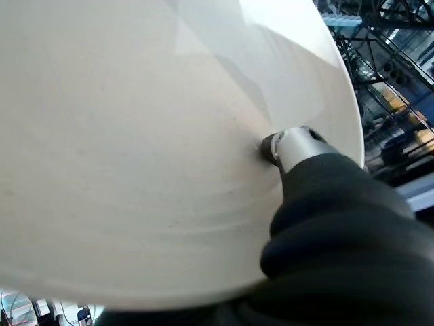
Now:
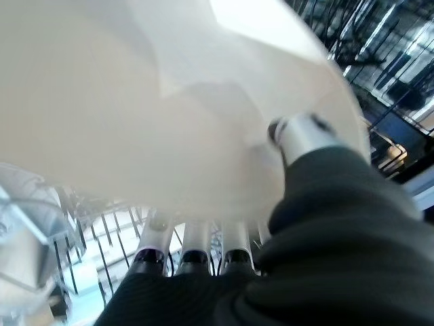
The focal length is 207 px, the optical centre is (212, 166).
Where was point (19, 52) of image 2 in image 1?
out of view
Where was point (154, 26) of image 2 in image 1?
out of view
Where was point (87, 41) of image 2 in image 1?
out of view
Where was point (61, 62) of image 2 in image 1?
out of view
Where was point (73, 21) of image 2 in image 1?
out of view
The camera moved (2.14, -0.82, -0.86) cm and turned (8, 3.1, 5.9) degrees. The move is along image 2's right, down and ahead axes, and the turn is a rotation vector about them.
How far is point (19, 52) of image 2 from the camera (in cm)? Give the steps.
In image 1: out of view, so can't triangulate
Depth ≈ 8.9 cm
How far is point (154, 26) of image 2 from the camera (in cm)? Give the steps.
In image 1: out of view, so can't triangulate
Depth ≈ 10.6 cm
